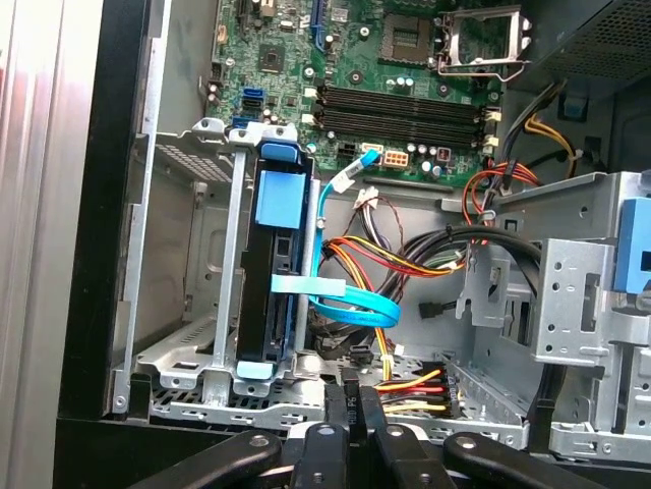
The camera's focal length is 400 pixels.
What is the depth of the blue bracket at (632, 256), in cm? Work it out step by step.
Real size ≈ 4.5 cm
Edges: (632, 199), (632, 292)
Size in pixels = 292 - 199 = 93 px
Distance from the camera = focal length · real size / size in pixels = 400 · 4.5 / 93 = 19.4 cm
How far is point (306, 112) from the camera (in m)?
0.340
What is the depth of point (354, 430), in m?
0.134
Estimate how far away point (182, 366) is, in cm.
21.0
